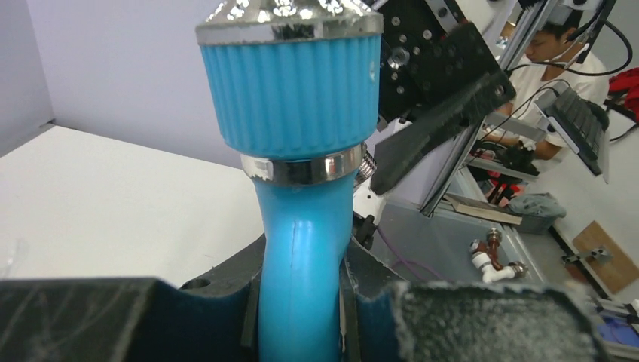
**How long would a straight line from point (x=222, y=184) to point (x=616, y=157) be?
A) 261.0 cm B) 119.5 cm**
A

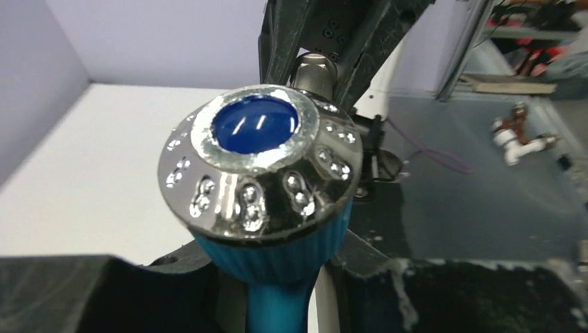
**How long would a straight line from point (x=168, y=106) to point (x=290, y=28) be?
A) 25.9 cm B) 73.7 cm C) 43.6 cm D) 15.3 cm**
B

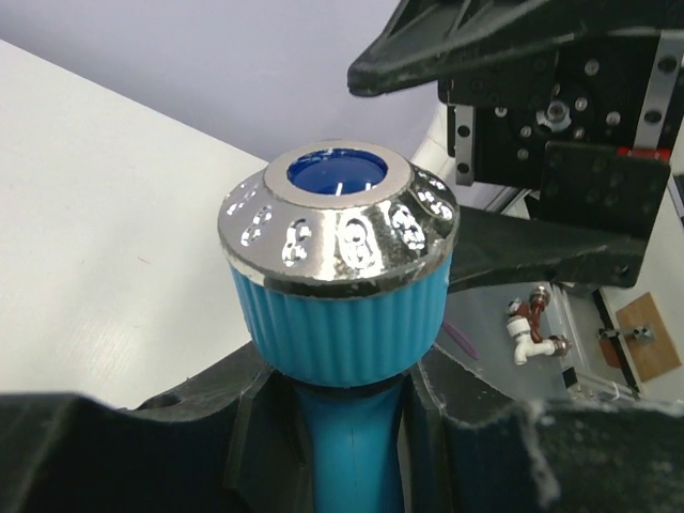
**How long would a straight line from point (x=633, y=26) to point (x=641, y=165) be?
A) 23.6 cm B) 12.0 cm C) 6.1 cm**
C

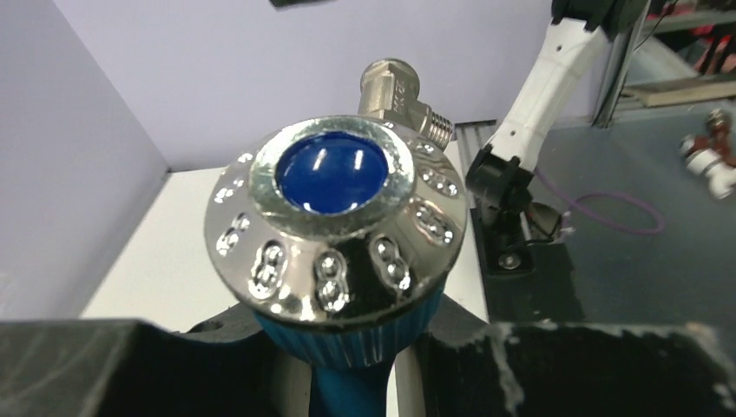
**How long would a straight line from point (x=122, y=295) to point (x=633, y=315) be?
A) 81.6 cm B) 244.8 cm C) 141.3 cm**
A

